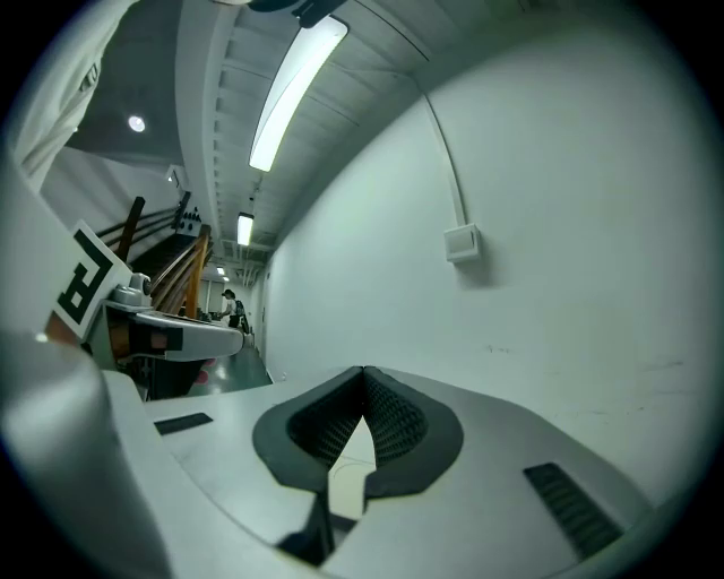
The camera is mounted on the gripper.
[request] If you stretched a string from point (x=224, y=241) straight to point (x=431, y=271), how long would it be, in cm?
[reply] about 386.5 centimetres
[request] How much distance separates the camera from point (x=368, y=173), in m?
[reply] about 0.831 metres
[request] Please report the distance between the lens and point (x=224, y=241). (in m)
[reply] about 2.796 metres
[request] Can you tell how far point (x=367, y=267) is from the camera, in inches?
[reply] about 29.6 inches
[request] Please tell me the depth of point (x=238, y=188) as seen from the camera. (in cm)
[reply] about 164.2 centimetres
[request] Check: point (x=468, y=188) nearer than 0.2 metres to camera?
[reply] no
